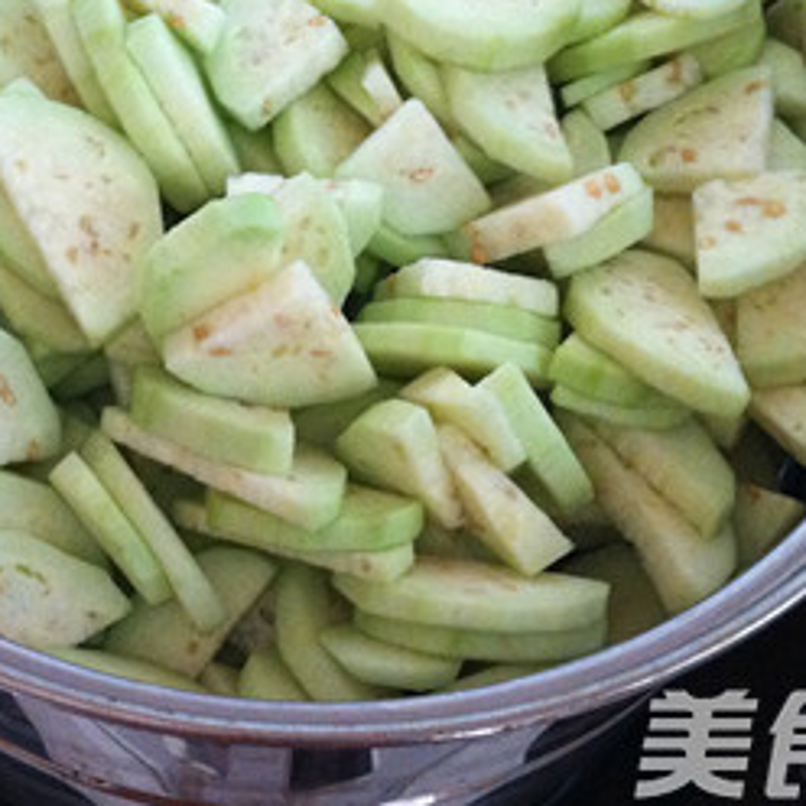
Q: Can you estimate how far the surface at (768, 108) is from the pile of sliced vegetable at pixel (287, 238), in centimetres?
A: Around 12.3 centimetres
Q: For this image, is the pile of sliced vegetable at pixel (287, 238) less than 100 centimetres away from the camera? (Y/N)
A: Y
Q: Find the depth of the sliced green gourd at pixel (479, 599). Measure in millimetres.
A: Around 531 millimetres
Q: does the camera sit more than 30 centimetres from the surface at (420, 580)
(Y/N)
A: Y
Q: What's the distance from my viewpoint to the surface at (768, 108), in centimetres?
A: Around 59.1 centimetres
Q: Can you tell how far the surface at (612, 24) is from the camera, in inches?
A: Around 23.6 inches
